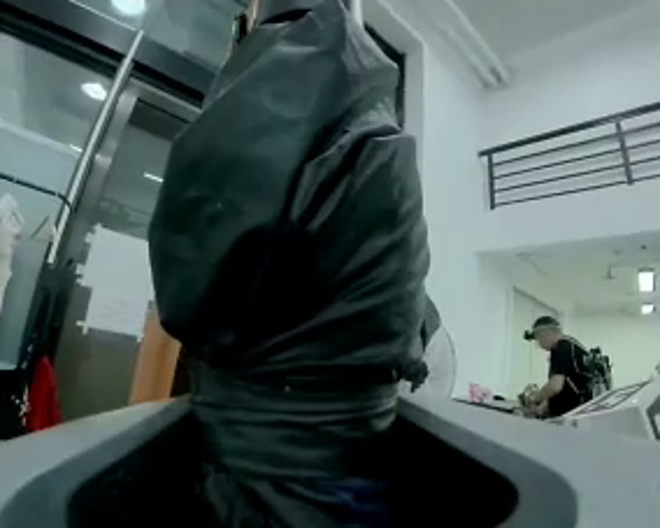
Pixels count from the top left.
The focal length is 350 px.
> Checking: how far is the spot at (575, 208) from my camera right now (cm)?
331.9 centimeters
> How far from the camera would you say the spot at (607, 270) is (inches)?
172.5 inches
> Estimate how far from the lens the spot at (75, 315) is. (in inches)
58.5 inches
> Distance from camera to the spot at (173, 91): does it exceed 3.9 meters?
no
